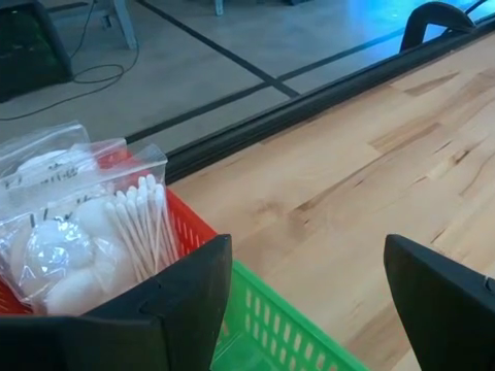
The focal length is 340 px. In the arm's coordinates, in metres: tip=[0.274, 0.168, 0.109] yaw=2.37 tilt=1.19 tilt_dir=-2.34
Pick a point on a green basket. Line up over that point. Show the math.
Green basket: pixel (271, 340)
Spot straight below the gripper: (308, 335)
Error right in the picture: about -0.018 m
Error up in the picture: about 0.010 m
Picture right, in the arm's axes = (cos(yaw), sin(yaw)) = (cos(2.37), sin(2.37)) = (-0.717, 0.697)
Picture up, in the arm's axes = (-sin(yaw), cos(yaw)) = (-0.697, -0.717)
Move = error right * picture right + error up * picture up = -0.018 * (-0.717, 0.697) + 0.010 * (-0.697, -0.717) = (0.006, -0.020) m
Goal = tip + move = (0.274, 0.168) + (0.006, -0.020) = (0.280, 0.148) m
Length of the move = sqrt(0.006^2 + (-0.020)^2) = 0.021 m
Already lined up (within 0.02 m)? 0.021 >= 0.02, so no
